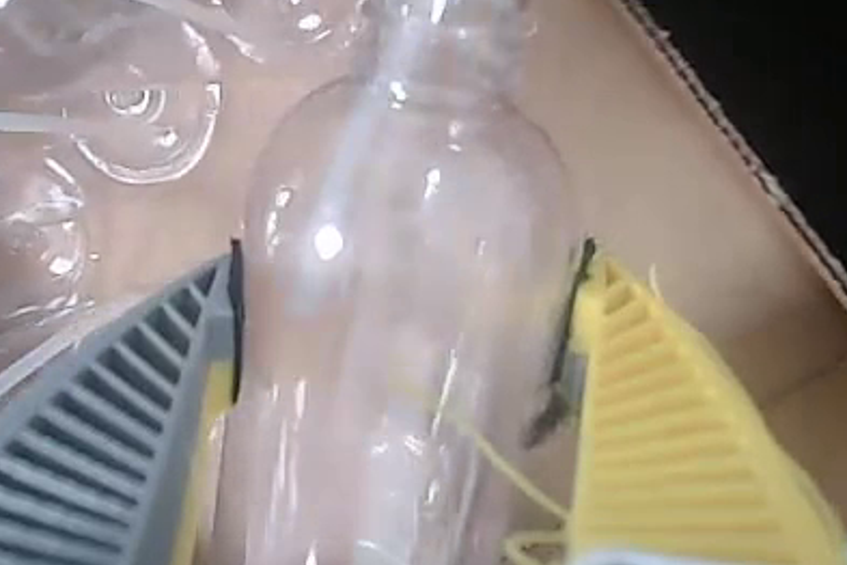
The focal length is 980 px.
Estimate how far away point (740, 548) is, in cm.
8.0
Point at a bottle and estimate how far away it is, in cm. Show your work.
Location: (410, 272)
Edge pixels: (245, 305), (552, 335)
Size in pixels = sqrt((552 - 245)^2 + (335 - 305)^2) = 308 px
Actual size ≈ 3.9 cm
Depth = focal length * actual size / size in pixels = 980 * 3.9 / 308 = 12.4 cm
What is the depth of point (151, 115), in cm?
22.0
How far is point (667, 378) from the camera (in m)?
0.104
